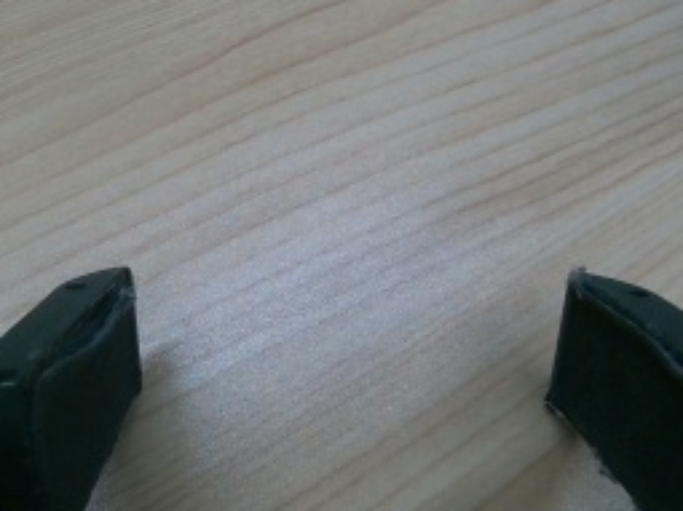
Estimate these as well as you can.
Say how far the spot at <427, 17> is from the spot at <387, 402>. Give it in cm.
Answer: 11 cm
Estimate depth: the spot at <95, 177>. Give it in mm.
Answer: 124 mm
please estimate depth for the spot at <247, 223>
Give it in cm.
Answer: 12 cm
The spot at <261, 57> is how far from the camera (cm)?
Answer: 15 cm
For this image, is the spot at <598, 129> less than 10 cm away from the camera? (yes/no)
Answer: No
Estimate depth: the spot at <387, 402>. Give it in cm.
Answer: 11 cm
